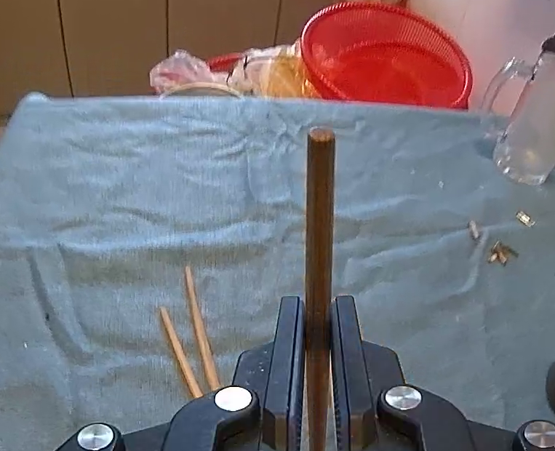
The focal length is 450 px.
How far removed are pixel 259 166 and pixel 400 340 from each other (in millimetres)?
221

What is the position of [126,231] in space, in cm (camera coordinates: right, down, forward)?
(-13.3, 0.7, 37.8)

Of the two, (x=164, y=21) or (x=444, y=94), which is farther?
(x=164, y=21)

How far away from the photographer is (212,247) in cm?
38.0

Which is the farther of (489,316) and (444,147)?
(444,147)

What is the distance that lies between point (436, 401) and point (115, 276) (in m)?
0.316

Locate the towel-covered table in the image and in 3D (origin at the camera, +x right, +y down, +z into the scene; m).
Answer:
(118, 218), at (-0.144, -0.005, 0.387)

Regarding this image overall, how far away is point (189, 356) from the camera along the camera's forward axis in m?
0.312

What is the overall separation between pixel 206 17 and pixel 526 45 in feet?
3.276

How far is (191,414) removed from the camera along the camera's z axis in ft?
0.252

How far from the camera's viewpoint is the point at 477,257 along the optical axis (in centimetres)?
40.5

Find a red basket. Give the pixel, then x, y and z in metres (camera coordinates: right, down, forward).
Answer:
[382, 55], at (0.226, -0.369, 0.905)

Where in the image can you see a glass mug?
(540, 125)

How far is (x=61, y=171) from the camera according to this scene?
41.4 cm

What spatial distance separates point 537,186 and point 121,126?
503mm

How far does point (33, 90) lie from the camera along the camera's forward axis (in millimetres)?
1414

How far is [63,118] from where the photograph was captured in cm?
46.8

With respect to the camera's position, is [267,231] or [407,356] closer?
[407,356]

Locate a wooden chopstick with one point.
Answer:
(320, 234)

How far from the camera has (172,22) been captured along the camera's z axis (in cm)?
131.7

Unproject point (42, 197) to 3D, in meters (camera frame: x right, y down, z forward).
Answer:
(-0.227, -0.023, 0.389)
